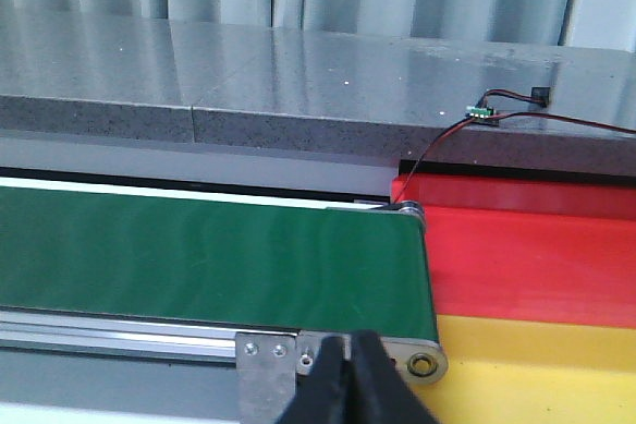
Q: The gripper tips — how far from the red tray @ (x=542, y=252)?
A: 436 millimetres
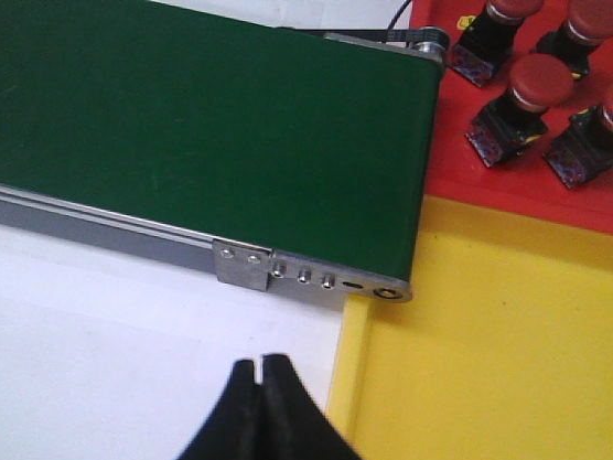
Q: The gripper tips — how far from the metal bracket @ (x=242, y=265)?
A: 204 millimetres
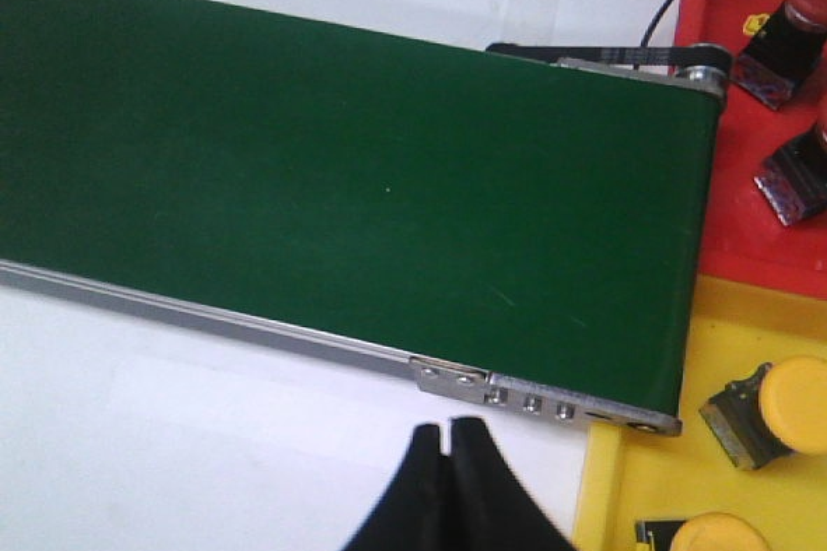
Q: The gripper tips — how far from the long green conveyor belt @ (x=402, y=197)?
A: 206 millimetres
